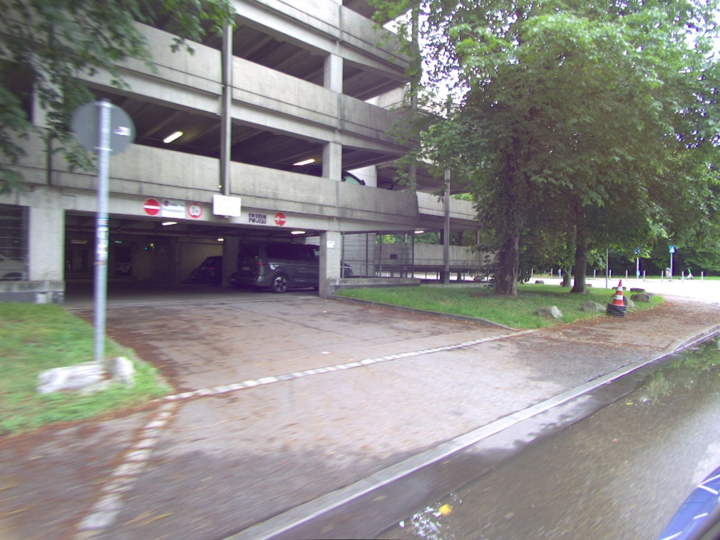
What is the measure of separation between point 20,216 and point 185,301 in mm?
4078

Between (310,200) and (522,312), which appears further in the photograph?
(310,200)

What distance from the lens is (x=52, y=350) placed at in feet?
18.0

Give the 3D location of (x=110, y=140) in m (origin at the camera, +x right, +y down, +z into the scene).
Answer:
(-2.86, -1.43, 5.05)

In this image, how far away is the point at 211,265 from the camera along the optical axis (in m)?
20.7

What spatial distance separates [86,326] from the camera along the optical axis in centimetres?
699

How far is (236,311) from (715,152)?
1365 cm

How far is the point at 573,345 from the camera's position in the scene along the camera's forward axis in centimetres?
821

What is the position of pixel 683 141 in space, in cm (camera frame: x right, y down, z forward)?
(786, -300, 1095)

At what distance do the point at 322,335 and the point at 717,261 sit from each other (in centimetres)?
5409

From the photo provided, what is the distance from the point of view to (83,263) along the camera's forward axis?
1766 inches

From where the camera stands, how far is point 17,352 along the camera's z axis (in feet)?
17.4

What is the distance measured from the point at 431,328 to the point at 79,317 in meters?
6.68

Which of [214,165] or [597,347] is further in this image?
[214,165]

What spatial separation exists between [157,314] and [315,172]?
804 cm

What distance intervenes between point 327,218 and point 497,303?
19.4 ft

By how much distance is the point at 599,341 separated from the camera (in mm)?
8750

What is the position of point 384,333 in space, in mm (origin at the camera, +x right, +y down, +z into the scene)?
(445, 1141, 8368)

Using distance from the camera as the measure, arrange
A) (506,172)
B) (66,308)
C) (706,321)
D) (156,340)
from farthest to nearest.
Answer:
(506,172), (706,321), (66,308), (156,340)

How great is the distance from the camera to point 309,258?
17626 mm

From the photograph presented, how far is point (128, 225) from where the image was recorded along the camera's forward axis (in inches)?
690

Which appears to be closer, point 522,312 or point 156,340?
point 156,340

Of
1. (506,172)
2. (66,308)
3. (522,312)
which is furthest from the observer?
(506,172)
